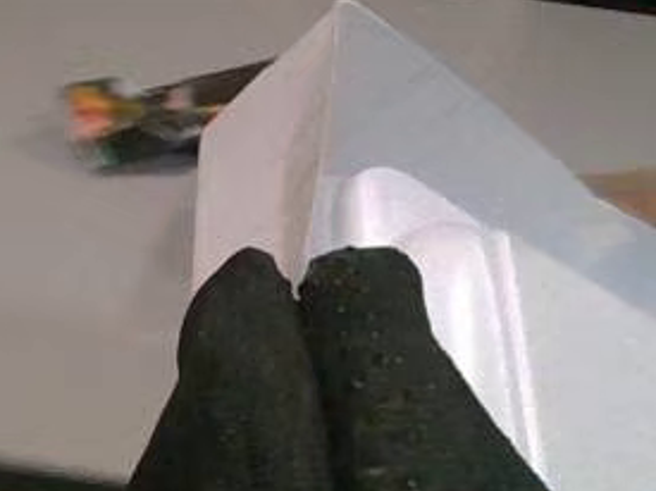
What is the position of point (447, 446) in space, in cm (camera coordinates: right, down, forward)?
(0.8, 1.4, 6.6)

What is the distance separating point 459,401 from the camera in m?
0.072

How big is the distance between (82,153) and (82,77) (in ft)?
0.327

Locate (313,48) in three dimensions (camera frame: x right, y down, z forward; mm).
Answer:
(-3, -30, 147)

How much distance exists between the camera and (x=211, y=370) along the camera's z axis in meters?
0.072

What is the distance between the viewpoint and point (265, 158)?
0.134 m

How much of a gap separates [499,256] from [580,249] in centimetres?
2.2

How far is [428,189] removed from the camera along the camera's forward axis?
0.154 metres

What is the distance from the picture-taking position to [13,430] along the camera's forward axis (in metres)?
0.258

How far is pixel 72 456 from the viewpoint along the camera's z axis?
25.2cm

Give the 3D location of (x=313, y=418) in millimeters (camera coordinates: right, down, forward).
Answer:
(-1, 12, 69)

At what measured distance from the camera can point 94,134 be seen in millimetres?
392

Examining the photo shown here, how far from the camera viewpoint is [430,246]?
14.8 cm

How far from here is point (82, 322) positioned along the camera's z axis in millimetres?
304
